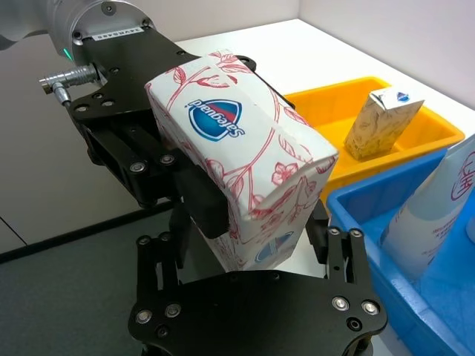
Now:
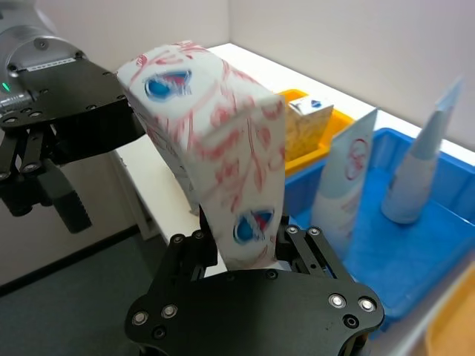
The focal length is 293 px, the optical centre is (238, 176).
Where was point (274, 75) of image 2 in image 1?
[345, 58]
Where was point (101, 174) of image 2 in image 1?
hidden
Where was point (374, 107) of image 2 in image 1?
[465, 105]
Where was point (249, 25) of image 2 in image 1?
[322, 0]
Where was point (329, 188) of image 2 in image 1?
[424, 206]
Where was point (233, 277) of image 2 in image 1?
on the gripper
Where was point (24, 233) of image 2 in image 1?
[78, 193]
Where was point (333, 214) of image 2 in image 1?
[421, 237]
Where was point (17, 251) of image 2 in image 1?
[71, 208]
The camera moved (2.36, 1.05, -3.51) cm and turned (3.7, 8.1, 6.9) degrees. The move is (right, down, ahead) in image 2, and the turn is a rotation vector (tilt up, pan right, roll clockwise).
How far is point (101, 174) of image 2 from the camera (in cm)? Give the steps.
Same point in image 1: hidden, so can't triangulate
Estimated depth ≈ 106.8 cm
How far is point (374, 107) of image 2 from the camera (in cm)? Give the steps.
Same point in image 1: (465, 105)
Lens distortion: small
With the camera's turn undone = (465, 105) rotated by (-3.7, -8.1, -6.9) degrees = (395, 108)
Shift in x = 395 − 374 = 21 px
Pixels from centre = 395 − 238 = 157 px
Depth = (focal length × move right − pixels from centre × move ahead) ÷ shift = (293 × 2.36 − 157 × (-3.51)) ÷ 21 = (691.48 − (-551.07)) ÷ 21 = 1242.55 ÷ 21 = 59.2 cm
